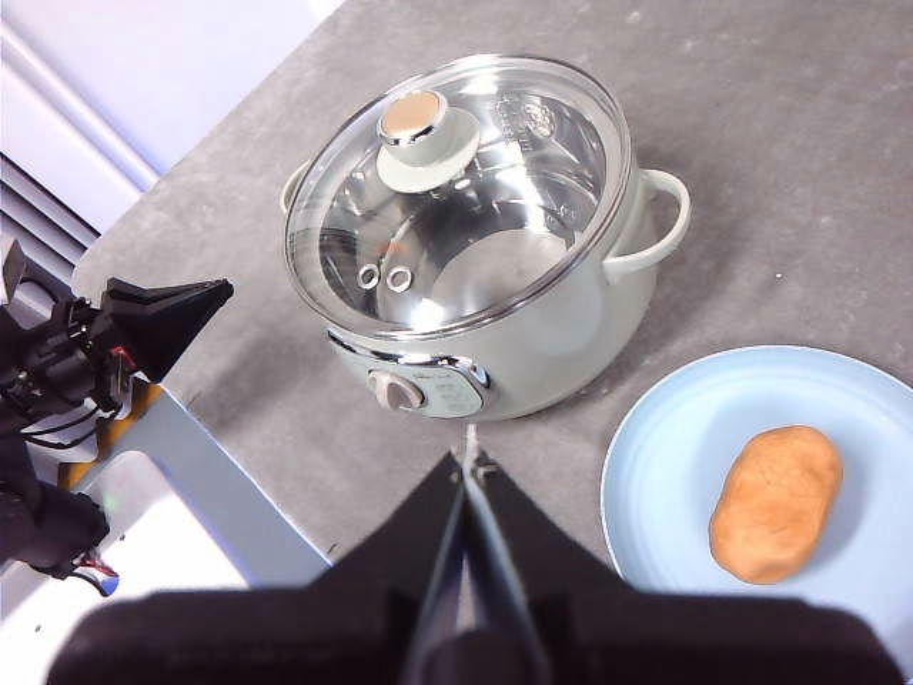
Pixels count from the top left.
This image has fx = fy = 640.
Give your best guess for how wide the lid located at <464, 191> is.
1. 239 mm
2. 103 mm
3. 157 mm
4. 67 mm
=> 1
Of the plate located at <676, 443> and the potato located at <778, 495>, which lies nearer to the camera?
1. the potato
2. the plate
=> 1
Give an estimate of the overall length of the potato located at <778, 495>.
1. 190 mm
2. 40 mm
3. 87 mm
=> 3
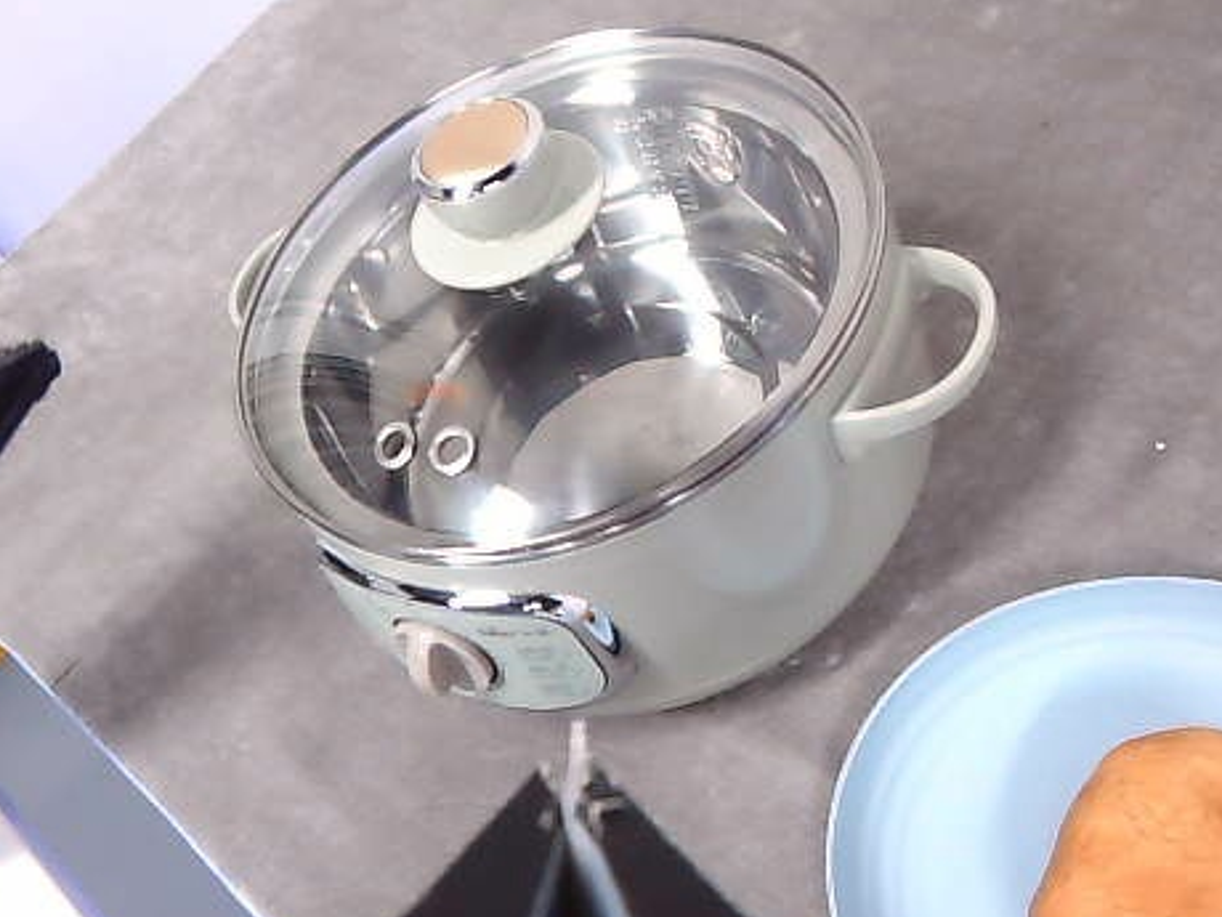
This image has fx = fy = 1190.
Of the plate located at <978, 748> and the potato located at <1167, 835>, which lies nearer to the camera?
1. the plate
2. the potato
=> 2
